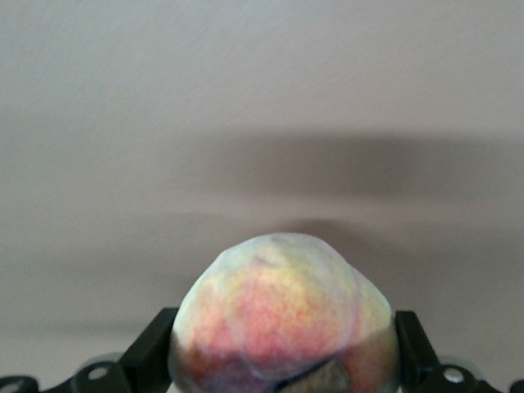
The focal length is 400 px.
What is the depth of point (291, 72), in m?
0.184
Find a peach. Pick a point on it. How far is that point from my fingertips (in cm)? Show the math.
Where the fingertips would meet: at (291, 323), depth ~ 16.4 cm
Peach: at (279, 305), depth ~ 11.6 cm
Ahead = object depth - fingertip depth = 11.6 - 16.4 = -4.8 cm
Right of the fingertips ~ 0.0 cm
Down from the fingertips ~ -2.3 cm
Distance = sqrt(ahead**2 + right**2 + down**2) = sqrt((-4.8)**2 + 0.0**2 + (-2.3)**2) = 5.3 cm
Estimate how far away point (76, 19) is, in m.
0.175
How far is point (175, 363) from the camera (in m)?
0.124
